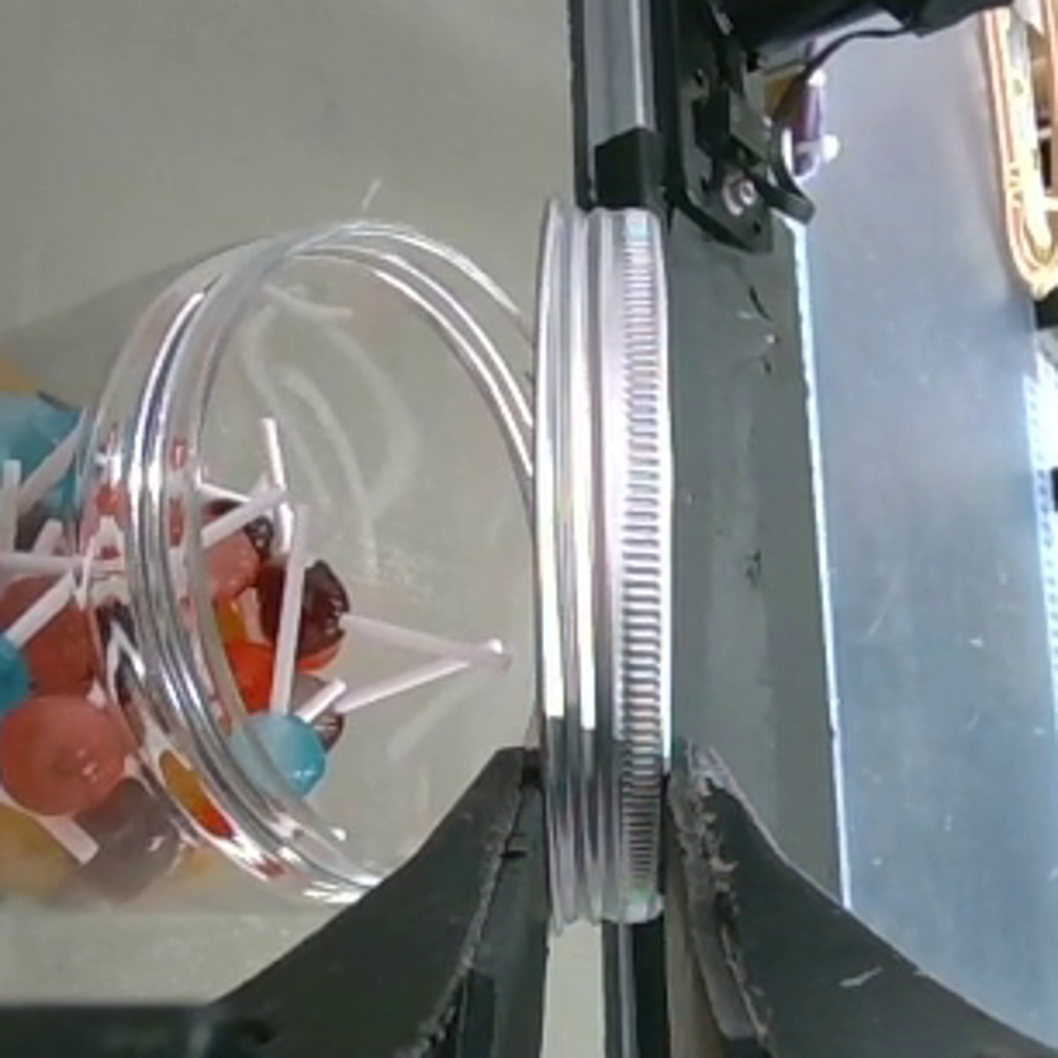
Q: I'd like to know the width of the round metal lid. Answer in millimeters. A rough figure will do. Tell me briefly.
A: I'd put it at 12 mm.
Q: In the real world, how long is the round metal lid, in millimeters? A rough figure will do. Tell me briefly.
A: Around 70 mm long.
